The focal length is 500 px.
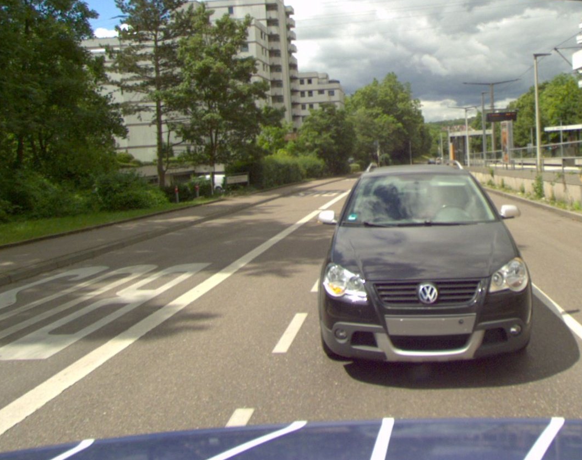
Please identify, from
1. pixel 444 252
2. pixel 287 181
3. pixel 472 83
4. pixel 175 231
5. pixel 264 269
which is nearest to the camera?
pixel 444 252

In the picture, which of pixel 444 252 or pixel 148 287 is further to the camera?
pixel 148 287

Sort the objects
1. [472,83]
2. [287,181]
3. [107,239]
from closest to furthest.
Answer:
1. [107,239]
2. [287,181]
3. [472,83]

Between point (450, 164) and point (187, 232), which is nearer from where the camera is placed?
point (187, 232)

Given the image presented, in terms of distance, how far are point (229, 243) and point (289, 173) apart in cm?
2400

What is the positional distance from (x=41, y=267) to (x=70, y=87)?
1475 cm

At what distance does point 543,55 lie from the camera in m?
15.0

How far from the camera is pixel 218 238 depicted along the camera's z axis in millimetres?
12377

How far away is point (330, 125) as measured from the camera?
163 feet

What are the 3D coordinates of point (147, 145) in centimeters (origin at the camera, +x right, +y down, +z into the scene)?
(-1691, -1080, 6596)

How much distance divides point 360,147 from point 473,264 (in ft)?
194

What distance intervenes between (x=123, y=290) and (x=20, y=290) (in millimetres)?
1643

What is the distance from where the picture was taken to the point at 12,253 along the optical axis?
1111 cm

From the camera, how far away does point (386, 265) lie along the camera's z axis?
3.85m

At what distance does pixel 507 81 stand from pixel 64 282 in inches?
2059

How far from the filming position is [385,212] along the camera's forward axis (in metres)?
5.39

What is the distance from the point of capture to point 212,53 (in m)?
25.2

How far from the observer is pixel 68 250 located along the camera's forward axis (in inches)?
439

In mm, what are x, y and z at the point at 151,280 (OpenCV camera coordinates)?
(-1998, 708, 8388)

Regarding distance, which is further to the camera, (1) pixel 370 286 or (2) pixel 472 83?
(2) pixel 472 83

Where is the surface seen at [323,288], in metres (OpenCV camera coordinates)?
(0.26, 0.39, 3.56)

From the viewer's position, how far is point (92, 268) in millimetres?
9805

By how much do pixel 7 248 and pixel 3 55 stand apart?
23.1 feet
